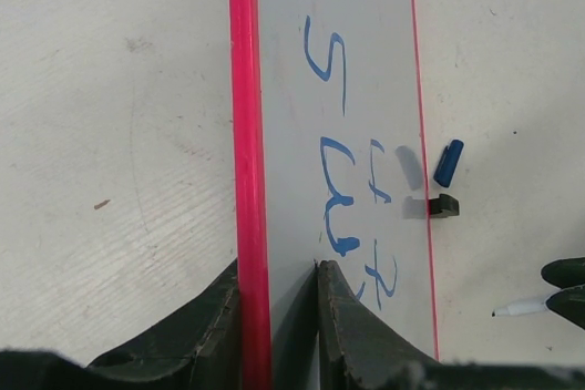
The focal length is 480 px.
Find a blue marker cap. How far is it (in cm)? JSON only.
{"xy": [447, 166], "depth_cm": 41.0}
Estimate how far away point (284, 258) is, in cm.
12.9
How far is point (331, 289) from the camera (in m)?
0.115
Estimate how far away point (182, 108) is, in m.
0.379
